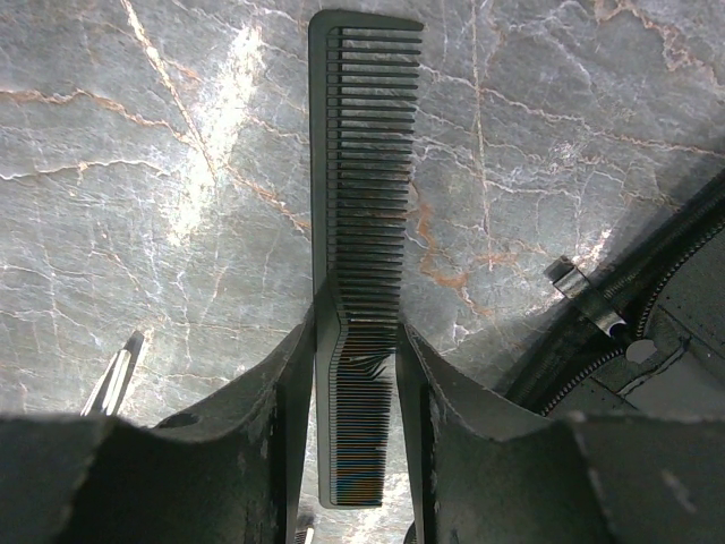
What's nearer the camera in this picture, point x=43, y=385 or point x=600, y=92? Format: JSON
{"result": "point x=600, y=92"}
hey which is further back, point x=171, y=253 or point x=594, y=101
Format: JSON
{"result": "point x=171, y=253"}
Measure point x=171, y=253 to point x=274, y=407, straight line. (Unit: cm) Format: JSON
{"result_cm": 7.9}
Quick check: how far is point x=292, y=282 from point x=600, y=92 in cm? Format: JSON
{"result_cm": 10.4}
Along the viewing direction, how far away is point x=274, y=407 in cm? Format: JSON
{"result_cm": 8.4}
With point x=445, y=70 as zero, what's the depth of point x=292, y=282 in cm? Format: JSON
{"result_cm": 2.8}
